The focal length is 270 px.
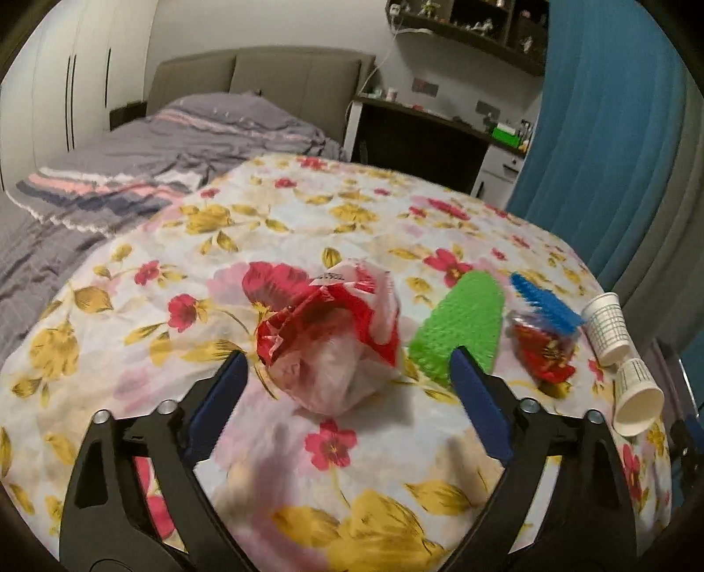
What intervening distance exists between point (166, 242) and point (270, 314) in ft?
0.508

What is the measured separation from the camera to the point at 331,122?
54.22 inches

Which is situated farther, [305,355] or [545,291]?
[545,291]

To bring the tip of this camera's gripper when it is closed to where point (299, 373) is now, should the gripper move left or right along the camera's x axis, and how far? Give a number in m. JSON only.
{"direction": "left", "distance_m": 0.026}

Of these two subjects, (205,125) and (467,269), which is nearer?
(467,269)

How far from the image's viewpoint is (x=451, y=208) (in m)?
0.468

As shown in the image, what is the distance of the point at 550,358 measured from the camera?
17.0 cm

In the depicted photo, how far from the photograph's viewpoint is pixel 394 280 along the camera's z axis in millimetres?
261

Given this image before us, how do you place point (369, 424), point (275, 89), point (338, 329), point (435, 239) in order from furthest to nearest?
point (275, 89) > point (435, 239) > point (369, 424) > point (338, 329)

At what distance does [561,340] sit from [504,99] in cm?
197.0

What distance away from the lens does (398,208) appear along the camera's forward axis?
0.405m

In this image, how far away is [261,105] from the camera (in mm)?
1276

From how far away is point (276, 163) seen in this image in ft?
1.569

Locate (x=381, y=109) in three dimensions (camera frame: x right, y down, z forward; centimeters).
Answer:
(18.7, -101.1, 134.2)

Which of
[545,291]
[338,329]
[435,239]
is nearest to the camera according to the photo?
[338,329]

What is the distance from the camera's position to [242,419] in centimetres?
13.1

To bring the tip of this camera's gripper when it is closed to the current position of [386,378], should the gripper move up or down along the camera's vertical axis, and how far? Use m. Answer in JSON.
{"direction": "down", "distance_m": 0.019}

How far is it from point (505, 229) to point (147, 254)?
57.4 centimetres

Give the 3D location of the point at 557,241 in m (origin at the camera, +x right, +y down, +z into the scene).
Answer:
(0.520, -0.098, 0.518)

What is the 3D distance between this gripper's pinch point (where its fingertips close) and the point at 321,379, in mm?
21

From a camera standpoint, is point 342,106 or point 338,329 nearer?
point 338,329

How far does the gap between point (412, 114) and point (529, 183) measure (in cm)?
67.0

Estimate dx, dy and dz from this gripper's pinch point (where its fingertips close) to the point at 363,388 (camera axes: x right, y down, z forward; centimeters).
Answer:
(0.8, 2.4, 0.8)

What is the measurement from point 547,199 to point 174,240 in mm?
1226

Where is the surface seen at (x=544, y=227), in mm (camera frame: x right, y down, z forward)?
(794, -218, 867)

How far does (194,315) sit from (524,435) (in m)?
0.207

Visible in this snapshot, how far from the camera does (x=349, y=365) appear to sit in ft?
0.412
